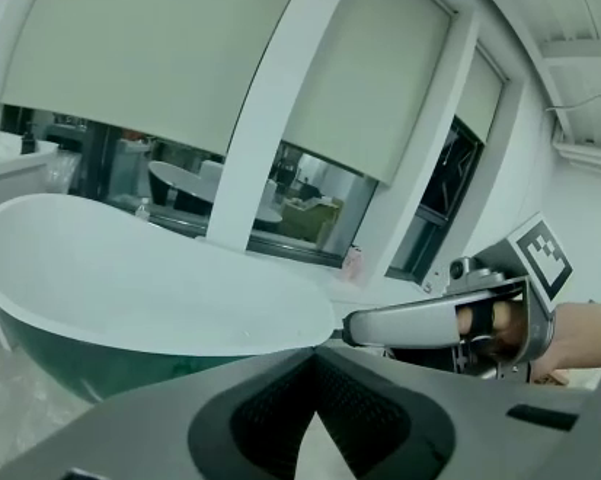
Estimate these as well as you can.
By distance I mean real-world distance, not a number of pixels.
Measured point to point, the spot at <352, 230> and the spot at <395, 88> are 1.0 m apart.
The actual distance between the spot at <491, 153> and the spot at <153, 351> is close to 2.4 m.
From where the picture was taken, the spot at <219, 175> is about 1.2 m away.
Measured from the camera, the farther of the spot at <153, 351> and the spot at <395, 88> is the spot at <395, 88>.
